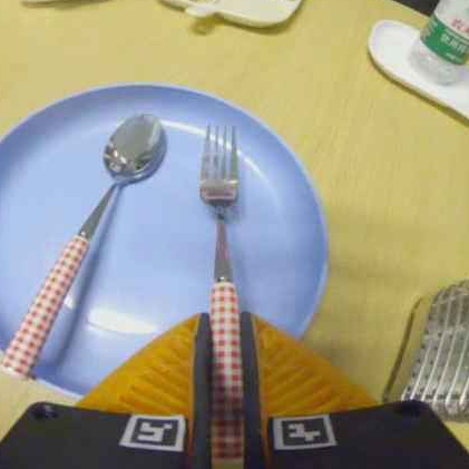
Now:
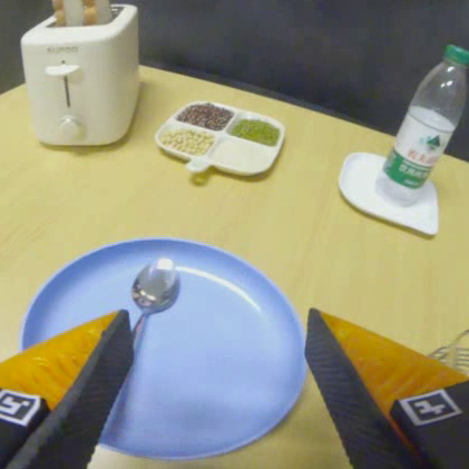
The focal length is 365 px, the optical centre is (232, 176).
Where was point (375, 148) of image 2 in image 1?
[409, 20]
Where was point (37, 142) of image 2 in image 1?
[18, 2]
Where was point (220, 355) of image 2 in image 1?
[213, 238]
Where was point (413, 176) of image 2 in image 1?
[456, 50]
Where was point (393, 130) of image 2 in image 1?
[430, 7]
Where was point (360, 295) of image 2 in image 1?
[392, 176]
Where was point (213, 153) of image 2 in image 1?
[219, 1]
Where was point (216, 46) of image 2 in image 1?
out of view
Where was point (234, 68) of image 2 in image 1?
out of view
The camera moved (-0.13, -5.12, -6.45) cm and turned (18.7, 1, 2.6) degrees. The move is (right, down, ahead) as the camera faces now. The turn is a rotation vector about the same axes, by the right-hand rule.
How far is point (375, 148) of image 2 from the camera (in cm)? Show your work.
Match in image 1: (409, 20)
Lens distortion: too large to triangulate
Depth ~ 54.8 cm
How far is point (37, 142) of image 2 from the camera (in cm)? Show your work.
Match in image 1: (18, 2)
Lens distortion: too large to triangulate
Depth ~ 45.7 cm
